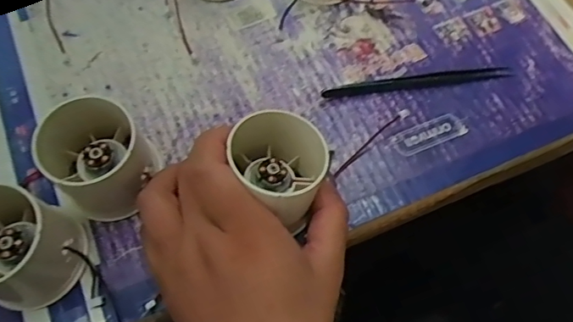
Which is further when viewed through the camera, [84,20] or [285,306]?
[84,20]

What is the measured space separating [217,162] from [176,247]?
0.046 metres

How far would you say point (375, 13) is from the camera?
0.349m

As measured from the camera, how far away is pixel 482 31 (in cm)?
34.6

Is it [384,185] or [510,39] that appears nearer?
[384,185]

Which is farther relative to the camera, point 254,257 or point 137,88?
point 137,88

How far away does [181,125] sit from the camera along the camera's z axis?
1.017 feet

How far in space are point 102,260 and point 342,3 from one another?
23.0cm

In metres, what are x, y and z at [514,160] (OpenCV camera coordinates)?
(0.142, 0.000, 0.312)

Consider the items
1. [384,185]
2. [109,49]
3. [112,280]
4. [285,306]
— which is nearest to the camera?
[285,306]

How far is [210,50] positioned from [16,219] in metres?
0.155

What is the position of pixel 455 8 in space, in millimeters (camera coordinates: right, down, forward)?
(120, -108, 354)

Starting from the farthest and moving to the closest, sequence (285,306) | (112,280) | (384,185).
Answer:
(384,185), (112,280), (285,306)

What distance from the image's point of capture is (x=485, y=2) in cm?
35.7

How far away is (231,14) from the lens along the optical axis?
1.139 ft

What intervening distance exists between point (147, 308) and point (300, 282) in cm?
8.3

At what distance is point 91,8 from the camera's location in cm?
34.6

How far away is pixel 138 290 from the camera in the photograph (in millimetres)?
266

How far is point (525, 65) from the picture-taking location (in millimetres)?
336

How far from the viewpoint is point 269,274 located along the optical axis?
0.749ft

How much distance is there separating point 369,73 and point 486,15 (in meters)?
0.100

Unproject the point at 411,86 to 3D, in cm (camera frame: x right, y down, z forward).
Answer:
(8.1, -4.9, 32.5)

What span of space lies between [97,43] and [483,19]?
10.47 inches
